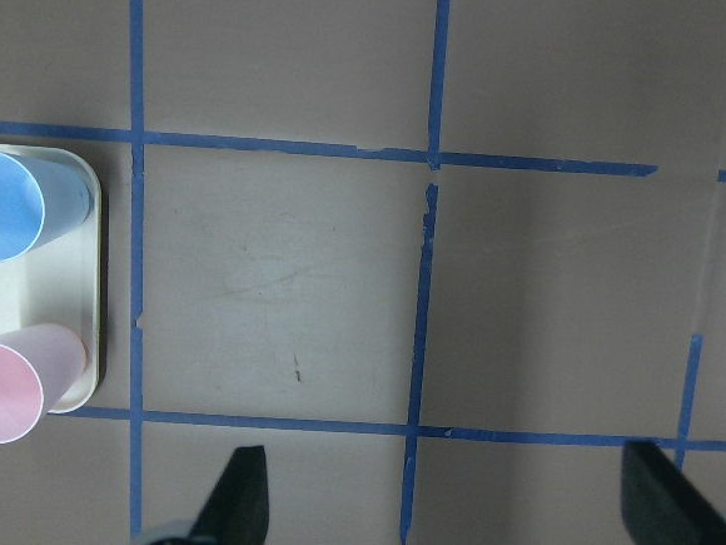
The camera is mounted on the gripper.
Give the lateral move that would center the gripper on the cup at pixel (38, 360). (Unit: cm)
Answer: left: 27
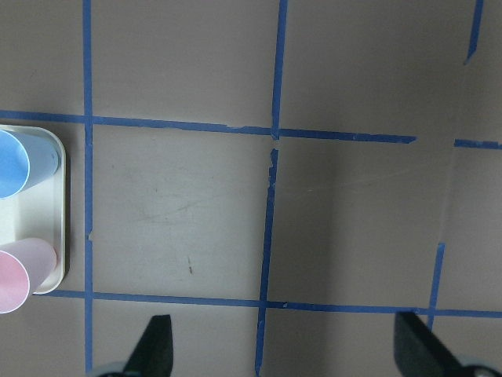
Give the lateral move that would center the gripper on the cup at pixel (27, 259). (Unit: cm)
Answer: left: 28
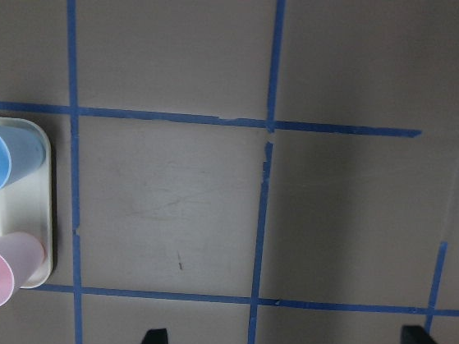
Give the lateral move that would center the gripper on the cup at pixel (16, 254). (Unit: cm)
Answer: left: 29
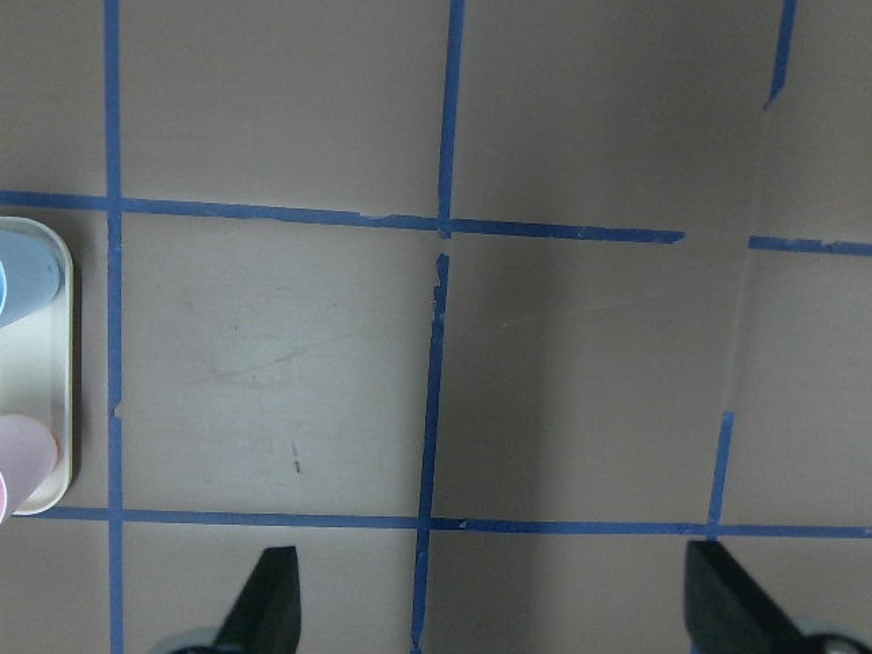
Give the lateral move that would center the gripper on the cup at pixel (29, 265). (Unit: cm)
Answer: left: 28
